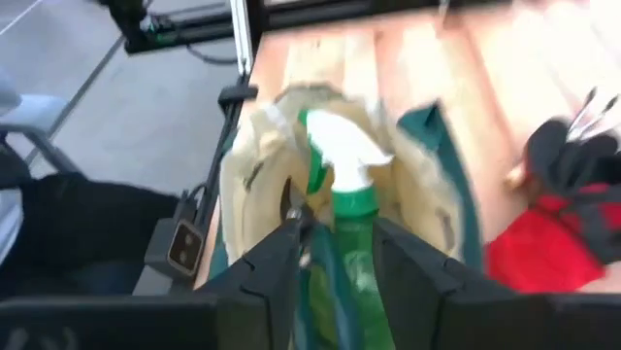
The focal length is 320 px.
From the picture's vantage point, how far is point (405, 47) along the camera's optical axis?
0.471 m

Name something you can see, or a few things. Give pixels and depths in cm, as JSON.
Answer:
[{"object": "green spray bottle", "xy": [342, 185], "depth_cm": 19.7}, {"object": "bag", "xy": [254, 175], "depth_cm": 21.4}]

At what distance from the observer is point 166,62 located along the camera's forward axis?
84.18 inches

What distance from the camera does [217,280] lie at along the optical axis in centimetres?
6.3

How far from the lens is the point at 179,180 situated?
1480 millimetres

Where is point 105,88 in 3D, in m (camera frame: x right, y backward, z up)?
(-1.367, -2.110, 0.593)

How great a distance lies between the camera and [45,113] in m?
0.660

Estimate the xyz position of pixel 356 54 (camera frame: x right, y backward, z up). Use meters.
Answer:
(0.075, -0.482, 0.187)

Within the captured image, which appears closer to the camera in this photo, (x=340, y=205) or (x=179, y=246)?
(x=340, y=205)

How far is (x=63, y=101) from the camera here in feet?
2.278

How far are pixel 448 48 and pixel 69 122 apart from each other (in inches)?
89.99

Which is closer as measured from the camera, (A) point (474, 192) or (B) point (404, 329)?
(B) point (404, 329)

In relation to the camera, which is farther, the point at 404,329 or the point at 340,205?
the point at 340,205

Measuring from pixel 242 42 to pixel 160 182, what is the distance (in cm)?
118.4

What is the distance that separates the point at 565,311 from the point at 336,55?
19.60 inches

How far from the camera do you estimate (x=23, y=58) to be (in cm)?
267.0

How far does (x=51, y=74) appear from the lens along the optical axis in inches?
94.70

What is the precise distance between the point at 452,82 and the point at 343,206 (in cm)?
30.5
